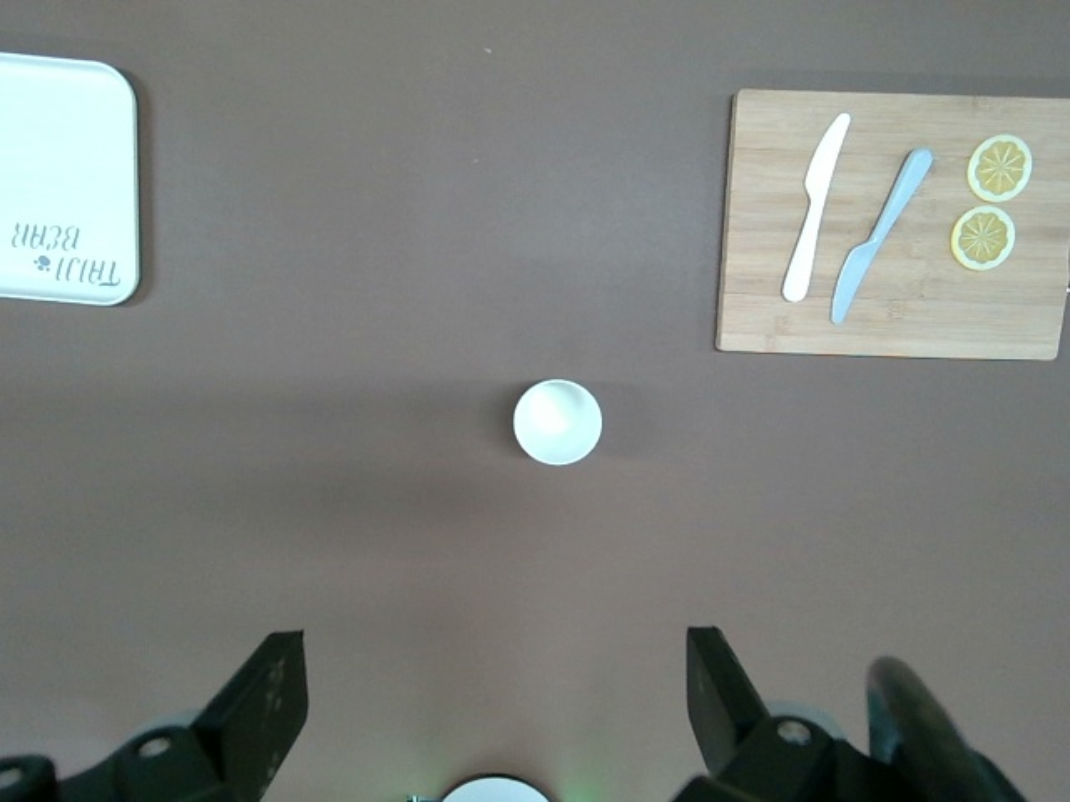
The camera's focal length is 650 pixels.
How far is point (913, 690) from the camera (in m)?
0.106
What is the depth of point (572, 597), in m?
0.680
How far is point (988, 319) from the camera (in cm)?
62.3
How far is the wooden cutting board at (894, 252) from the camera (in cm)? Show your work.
Real size ≈ 23.9 cm
Opposite edges: (891, 354), (899, 95)
Size in pixels = sqrt((899 - 891)^2 + (354 - 95)^2) = 259 px
Distance from the camera = focal length * real size / size in pixels = 650 * 23.9 / 259 = 60.0 cm
